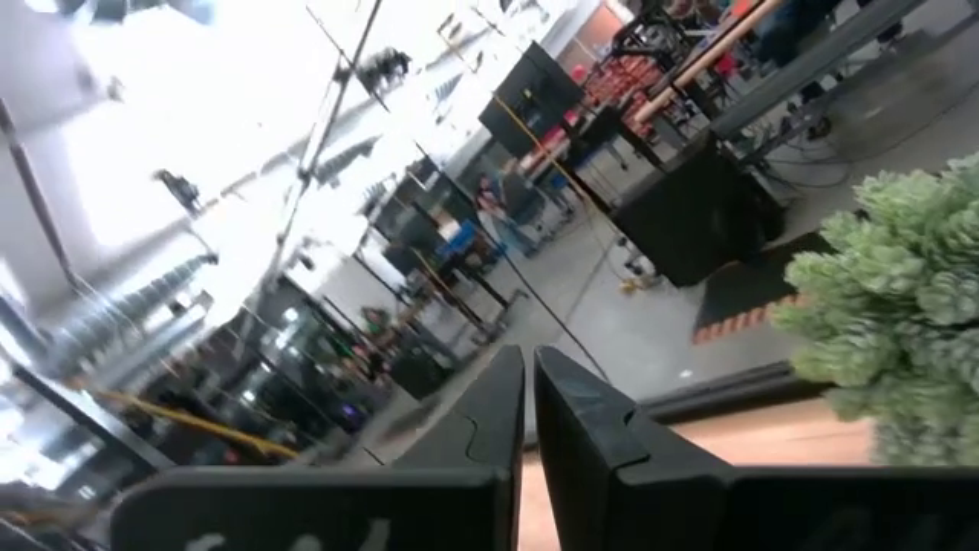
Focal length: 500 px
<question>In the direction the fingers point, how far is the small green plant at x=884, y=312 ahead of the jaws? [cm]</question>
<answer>Roughly 9.0 cm.</answer>
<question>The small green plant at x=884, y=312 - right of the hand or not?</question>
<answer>Yes.</answer>
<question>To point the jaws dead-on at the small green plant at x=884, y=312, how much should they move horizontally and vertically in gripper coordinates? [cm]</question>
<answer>Right by 15.5 cm, then down by 2.9 cm.</answer>
